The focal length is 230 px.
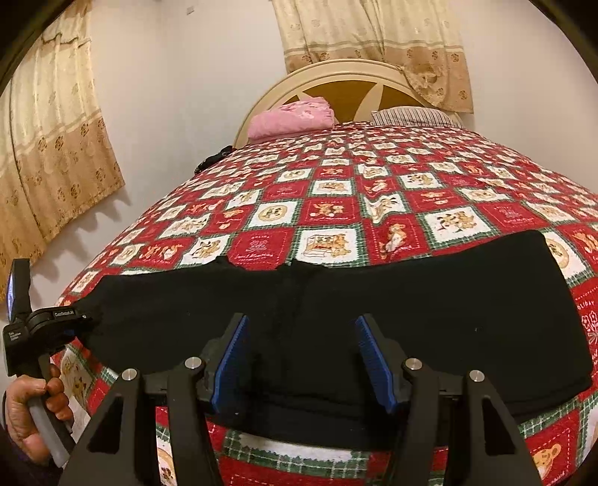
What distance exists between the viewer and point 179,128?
1681mm

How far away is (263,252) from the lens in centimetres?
29.2

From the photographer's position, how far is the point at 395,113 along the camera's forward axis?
47.47 inches

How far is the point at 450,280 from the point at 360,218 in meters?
0.171

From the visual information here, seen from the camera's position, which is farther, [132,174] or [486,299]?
[132,174]

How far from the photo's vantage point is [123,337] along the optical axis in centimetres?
18.1

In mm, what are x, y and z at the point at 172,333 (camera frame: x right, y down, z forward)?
(-122, 72, 182)

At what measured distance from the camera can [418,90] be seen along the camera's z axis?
3.990 ft

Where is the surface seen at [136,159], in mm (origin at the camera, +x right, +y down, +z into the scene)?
(-1242, -729, 1277)

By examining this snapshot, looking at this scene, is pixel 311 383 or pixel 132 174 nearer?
pixel 311 383

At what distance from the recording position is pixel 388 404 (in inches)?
2.39

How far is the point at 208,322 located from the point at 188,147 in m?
2.219

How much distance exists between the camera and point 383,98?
53.02 inches

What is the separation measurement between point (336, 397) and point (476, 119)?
217.8 centimetres

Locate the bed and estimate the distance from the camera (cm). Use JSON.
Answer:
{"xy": [336, 209], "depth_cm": 35.1}

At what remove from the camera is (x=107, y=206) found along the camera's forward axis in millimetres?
1087

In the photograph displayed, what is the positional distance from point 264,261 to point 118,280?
0.243 meters

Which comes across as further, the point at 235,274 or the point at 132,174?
the point at 132,174
